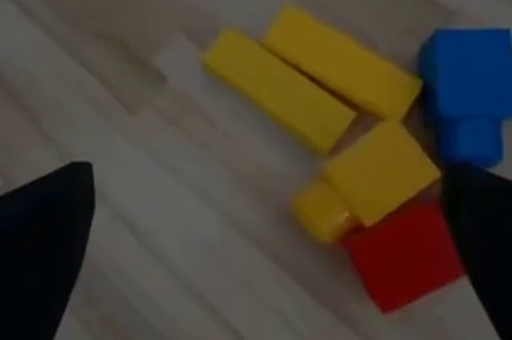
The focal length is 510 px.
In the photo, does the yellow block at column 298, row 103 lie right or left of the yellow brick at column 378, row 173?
Left
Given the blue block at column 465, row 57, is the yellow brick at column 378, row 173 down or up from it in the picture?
Down
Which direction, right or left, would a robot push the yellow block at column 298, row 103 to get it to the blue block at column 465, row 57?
Right
